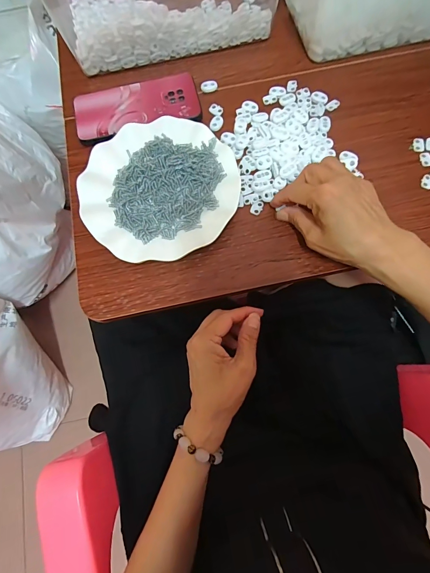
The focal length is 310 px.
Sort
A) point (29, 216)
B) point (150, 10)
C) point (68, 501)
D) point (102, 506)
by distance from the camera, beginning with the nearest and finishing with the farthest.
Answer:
point (68, 501), point (102, 506), point (150, 10), point (29, 216)

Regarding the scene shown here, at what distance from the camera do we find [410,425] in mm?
405

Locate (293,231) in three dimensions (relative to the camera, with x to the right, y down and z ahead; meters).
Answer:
(0.092, -0.065, 0.364)

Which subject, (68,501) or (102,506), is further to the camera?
(102,506)

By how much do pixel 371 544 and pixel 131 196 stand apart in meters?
0.474

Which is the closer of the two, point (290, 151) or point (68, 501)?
point (68, 501)

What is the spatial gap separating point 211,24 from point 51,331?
2.515 ft

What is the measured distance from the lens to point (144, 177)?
37.5 cm

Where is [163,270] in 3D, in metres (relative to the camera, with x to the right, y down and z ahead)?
(-0.060, -0.018, 0.360)

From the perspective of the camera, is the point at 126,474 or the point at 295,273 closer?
the point at 295,273

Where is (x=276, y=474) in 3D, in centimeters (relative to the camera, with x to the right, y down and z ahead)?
(7.4, 22.8, 37.7)

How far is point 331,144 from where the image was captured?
389 millimetres

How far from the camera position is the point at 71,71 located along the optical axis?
44.5 cm

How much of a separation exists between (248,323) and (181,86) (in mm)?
328

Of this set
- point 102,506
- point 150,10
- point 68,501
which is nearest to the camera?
point 68,501

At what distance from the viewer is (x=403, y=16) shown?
0.401 m

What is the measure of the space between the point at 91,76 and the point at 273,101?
0.260 m

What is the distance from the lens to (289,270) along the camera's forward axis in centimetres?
35.3

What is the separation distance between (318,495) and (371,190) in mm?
347

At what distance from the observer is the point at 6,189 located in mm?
575

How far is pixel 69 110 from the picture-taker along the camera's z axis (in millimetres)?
427

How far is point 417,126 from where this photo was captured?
39.5 centimetres

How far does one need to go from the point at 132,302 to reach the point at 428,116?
1.443ft
